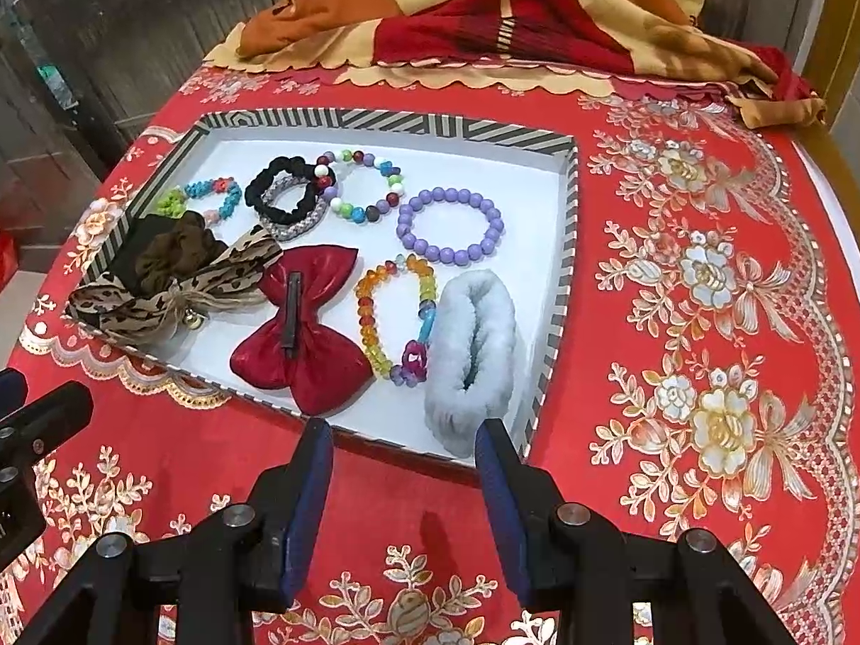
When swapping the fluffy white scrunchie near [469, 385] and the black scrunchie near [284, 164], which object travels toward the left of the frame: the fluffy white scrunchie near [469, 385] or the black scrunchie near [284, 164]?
the fluffy white scrunchie

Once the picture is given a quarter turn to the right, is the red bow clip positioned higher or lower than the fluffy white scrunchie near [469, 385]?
higher

